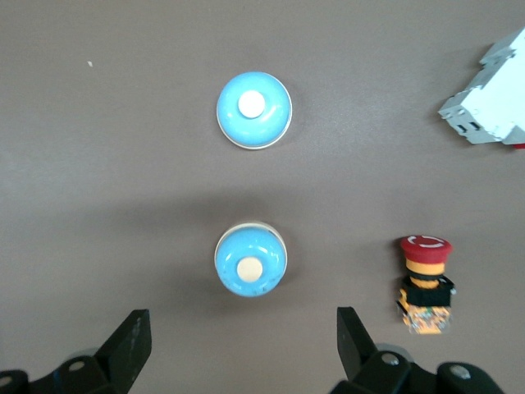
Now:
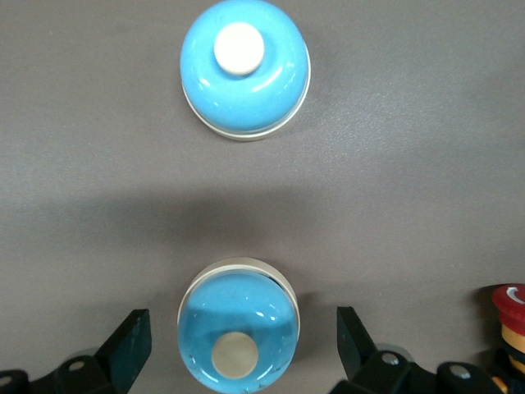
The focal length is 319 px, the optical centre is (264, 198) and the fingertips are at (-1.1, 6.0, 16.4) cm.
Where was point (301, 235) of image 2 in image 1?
[287, 207]
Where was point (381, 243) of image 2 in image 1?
[336, 212]
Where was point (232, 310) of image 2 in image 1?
[248, 247]
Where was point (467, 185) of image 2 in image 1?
[387, 176]
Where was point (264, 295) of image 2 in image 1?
[266, 239]
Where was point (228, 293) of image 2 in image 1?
[245, 238]
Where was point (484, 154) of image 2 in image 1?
[397, 157]
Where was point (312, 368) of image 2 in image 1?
[292, 288]
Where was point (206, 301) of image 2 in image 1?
[232, 242]
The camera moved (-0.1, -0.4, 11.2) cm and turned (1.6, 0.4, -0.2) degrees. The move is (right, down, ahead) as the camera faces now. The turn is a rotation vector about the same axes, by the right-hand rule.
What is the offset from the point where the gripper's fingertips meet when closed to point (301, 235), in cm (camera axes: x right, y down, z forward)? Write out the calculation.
In image 1: (287, 207)
Lens distortion: small
With the camera's turn undone = (287, 207) rotated by (-1.6, -0.4, 0.2) degrees = (285, 216)
Shift in y = 216 - 235 = -19 px
Pixels from centre = 216 - 198 = 18 px
Depth = (focal length · move down - pixels from centre · move ahead) / shift = (319 · (-0.4) - 18 · 11.2) / (-19) = (-127.6 - 201.6) / (-19) = -329.2 / (-19) = 17.3 cm
Right of the camera = (x - centre x) · depth / focal length = (301 - 264) · 17.3 / 319 = 2.0 cm
Down from the camera = (y - centre y) · depth / focal length = (235 - 198) · 17.3 / 319 = 2.0 cm
From the fingertips = (right, down, depth) - fingertips = (2.0, 2.0, 17.3) - (-1.1, 6.0, 16.4) = (3.1, -4.0, 0.9) cm
Between the fingers? no
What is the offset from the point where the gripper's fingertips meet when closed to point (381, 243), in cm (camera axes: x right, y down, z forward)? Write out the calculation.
In image 1: (336, 212)
Lens distortion: small
With the camera's turn undone = (336, 212) rotated by (-1.6, -0.4, 0.2) degrees = (334, 221)
Shift in x = 334 - 381 = -47 px
Pixels from centre = 334 - 264 = 70 px
Depth = (focal length · move right - pixels from centre · move ahead) / shift = (319 · (-0.1) - 70 · 11.2) / (-47) = (-31.9 - 784) / (-47) = -815.9 / (-47) = 17.4 cm
Right of the camera = (x - centre x) · depth / focal length = (381 - 264) · 17.4 / 319 = 6.4 cm
Down from the camera = (y - centre y) · depth / focal length = (243 - 198) · 17.4 / 319 = 2.5 cm
From the fingertips = (right, down, depth) - fingertips = (6.4, 2.5, 17.4) - (-1.1, 6.0, 16.4) = (7.5, -3.5, 1.0) cm
Between the fingers? no
